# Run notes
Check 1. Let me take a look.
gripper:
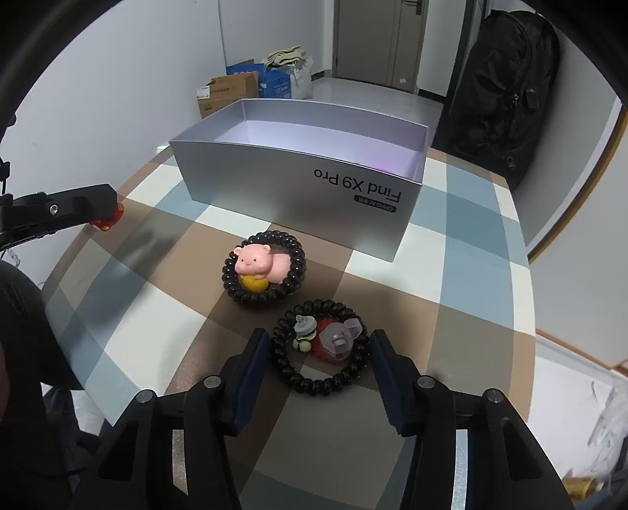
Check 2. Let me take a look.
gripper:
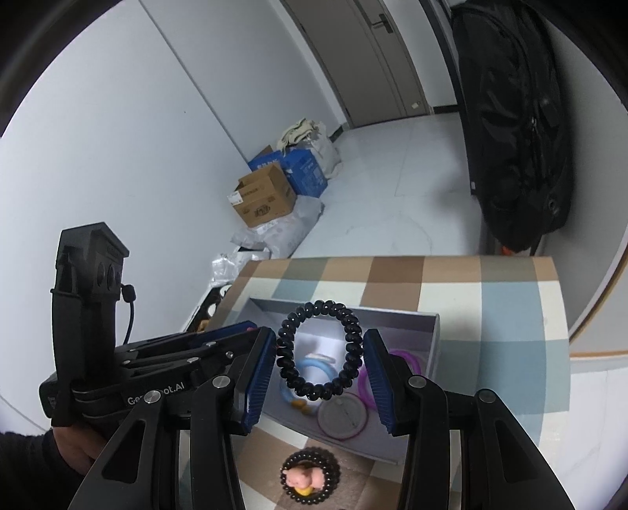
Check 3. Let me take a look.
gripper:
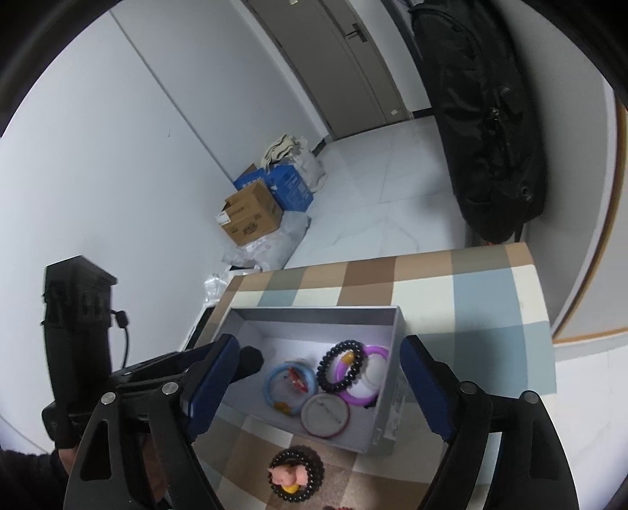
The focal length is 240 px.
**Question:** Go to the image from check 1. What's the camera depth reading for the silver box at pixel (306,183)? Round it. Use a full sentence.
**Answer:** The distance between the lens and the silver box at pixel (306,183) is 13 centimetres.

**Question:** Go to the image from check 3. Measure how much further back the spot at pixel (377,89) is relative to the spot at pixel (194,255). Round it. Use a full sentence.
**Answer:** The camera's distance to the spot at pixel (377,89) is greater than its distance to the spot at pixel (194,255) by 64 centimetres.

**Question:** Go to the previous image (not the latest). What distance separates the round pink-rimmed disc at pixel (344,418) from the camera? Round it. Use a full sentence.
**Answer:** The range from the camera to the round pink-rimmed disc at pixel (344,418) is 17 centimetres.

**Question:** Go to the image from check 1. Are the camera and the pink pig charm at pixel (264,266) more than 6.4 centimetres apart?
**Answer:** Yes

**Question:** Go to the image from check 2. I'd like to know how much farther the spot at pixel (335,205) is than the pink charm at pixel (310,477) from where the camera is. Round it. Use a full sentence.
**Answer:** The depth gap between the pink charm at pixel (310,477) and the farther spot at pixel (335,205) is 112 centimetres.

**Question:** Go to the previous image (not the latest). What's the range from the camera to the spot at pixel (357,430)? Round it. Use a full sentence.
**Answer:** Measured from the camera, the spot at pixel (357,430) is 16 centimetres away.

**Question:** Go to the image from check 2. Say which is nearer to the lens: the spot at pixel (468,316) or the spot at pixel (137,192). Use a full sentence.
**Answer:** Comparing the spot at pixel (468,316) and the spot at pixel (137,192), the smaller distance from the camera belongs to the spot at pixel (468,316).

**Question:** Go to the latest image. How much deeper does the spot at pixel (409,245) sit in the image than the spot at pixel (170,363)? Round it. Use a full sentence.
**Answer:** Behind the spot at pixel (170,363), at a greater camera distance, sits the spot at pixel (409,245), by 70 centimetres.

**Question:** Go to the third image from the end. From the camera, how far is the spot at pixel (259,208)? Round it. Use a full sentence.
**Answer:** The camera depth at the spot at pixel (259,208) is 16 centimetres.

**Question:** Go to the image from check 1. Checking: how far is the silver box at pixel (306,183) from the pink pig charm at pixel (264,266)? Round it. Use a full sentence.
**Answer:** A straight line from the silver box at pixel (306,183) to the pink pig charm at pixel (264,266) would be 5 centimetres long.

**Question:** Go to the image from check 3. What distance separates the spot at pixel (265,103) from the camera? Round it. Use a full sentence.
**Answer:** The spot at pixel (265,103) has a depth from the camera of 153 centimetres.

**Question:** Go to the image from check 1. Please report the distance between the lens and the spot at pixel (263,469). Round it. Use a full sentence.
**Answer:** The camera depth at the spot at pixel (263,469) is 9 centimetres.

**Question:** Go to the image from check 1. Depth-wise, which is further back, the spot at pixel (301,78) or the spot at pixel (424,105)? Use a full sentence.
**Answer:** Between the spot at pixel (301,78) and the spot at pixel (424,105), the object deeper in the scene is the spot at pixel (424,105).

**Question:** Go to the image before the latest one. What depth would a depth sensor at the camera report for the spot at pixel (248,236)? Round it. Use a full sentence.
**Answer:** The spot at pixel (248,236) appears at a camera distance of 115 centimetres.

